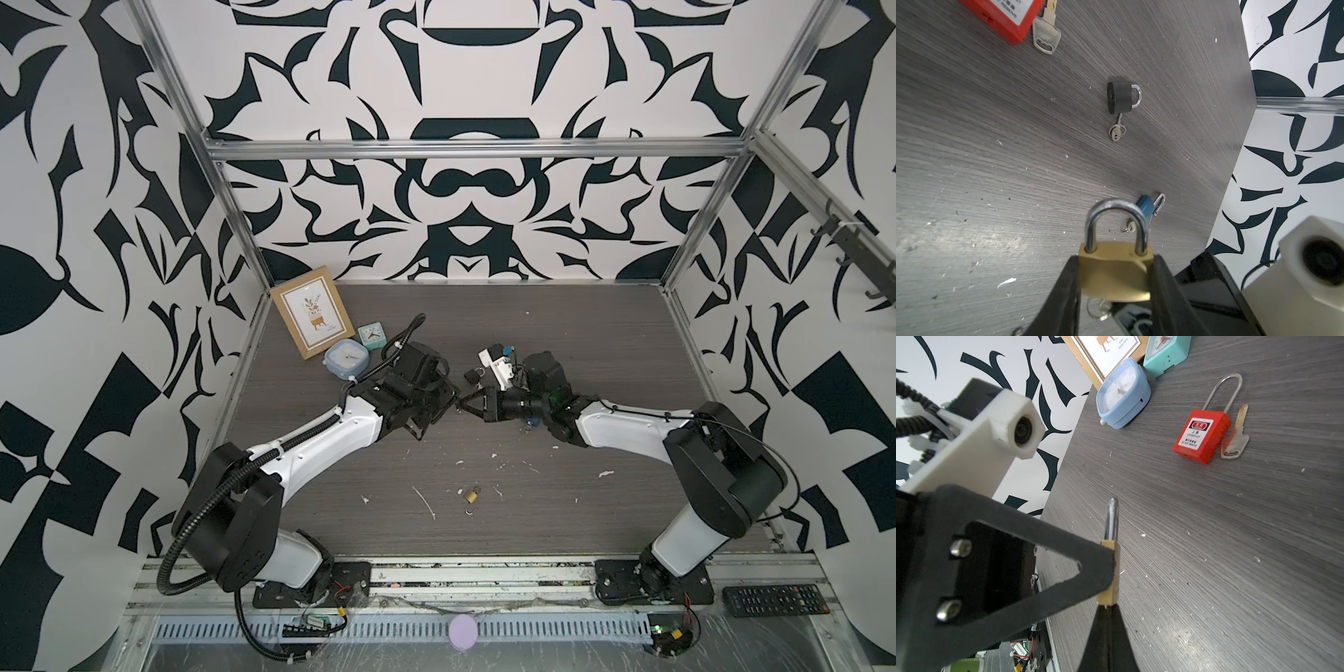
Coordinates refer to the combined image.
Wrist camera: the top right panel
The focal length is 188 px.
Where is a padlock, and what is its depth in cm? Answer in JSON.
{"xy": [1113, 279], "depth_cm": 8.6}
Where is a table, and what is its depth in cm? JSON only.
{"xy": [953, 174], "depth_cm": 13.7}
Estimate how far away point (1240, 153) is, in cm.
68.0
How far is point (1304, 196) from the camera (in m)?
0.540
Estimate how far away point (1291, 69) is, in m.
0.521
